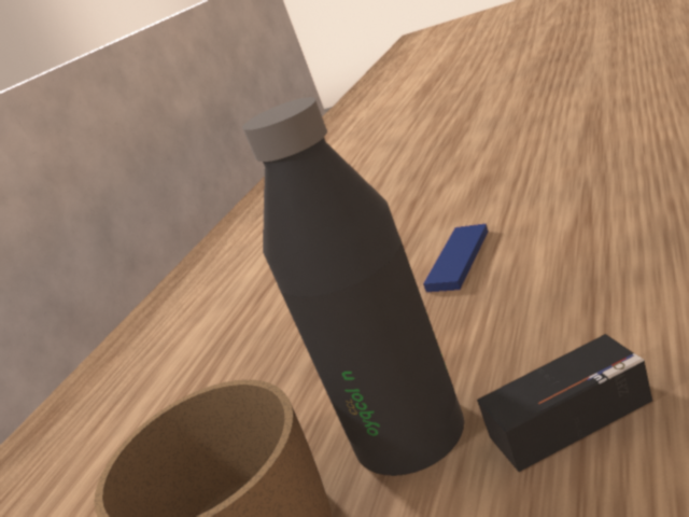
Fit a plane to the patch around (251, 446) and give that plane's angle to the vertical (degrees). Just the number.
5

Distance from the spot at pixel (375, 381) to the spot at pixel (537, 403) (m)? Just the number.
0.07

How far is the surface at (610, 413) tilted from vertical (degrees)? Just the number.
0

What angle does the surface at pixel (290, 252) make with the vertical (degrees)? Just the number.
24

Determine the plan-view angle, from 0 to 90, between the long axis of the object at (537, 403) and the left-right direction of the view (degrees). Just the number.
17

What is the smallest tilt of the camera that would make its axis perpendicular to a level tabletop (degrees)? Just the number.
66

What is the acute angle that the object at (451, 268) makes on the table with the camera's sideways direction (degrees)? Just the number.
65

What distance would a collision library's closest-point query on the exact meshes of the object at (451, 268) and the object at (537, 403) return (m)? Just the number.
0.13

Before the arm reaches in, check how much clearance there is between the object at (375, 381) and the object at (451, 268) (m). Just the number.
0.10

